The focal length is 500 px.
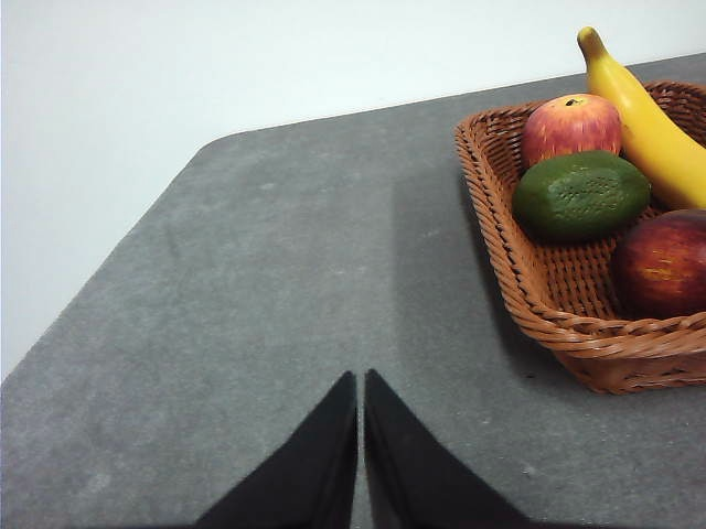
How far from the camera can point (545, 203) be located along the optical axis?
31.1 centimetres

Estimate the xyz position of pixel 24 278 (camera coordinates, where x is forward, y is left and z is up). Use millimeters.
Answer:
(851, 569, -22)

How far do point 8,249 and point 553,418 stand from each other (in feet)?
2.939

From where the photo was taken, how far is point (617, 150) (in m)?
0.351

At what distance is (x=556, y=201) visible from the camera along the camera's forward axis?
30.8 cm

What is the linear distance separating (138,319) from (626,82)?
0.399 meters

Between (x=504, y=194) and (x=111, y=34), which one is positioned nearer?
(x=504, y=194)

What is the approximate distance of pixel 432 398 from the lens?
0.861 ft

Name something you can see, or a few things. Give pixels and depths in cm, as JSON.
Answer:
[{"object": "apple", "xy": [569, 126], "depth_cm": 34.6}]

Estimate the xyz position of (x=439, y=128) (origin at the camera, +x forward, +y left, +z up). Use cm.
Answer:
(59.9, -9.3, 16.4)

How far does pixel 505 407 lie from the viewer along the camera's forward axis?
249 millimetres

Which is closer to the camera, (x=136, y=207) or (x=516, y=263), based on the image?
(x=516, y=263)

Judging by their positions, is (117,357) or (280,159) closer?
(117,357)

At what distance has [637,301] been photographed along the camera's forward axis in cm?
24.7

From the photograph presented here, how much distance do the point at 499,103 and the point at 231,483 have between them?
0.555 m

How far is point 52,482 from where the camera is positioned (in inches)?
10.28

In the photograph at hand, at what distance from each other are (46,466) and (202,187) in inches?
14.62

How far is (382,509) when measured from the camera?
9.9 cm
